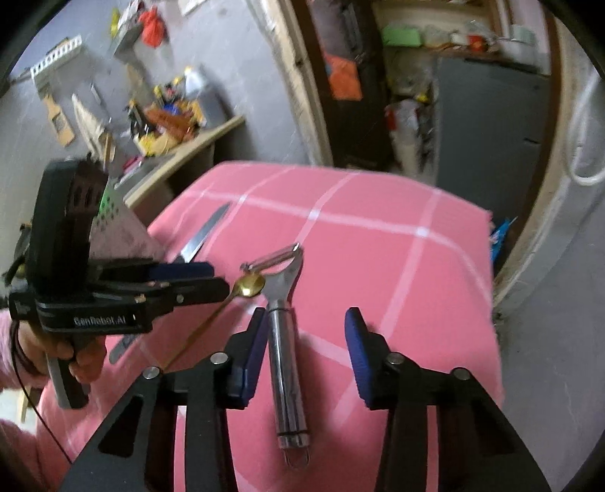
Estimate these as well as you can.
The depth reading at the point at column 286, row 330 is 0.15 m.
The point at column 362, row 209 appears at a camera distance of 0.20 m.
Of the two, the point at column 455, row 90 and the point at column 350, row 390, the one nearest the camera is the point at column 350, row 390.
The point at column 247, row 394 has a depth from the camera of 0.07 m.
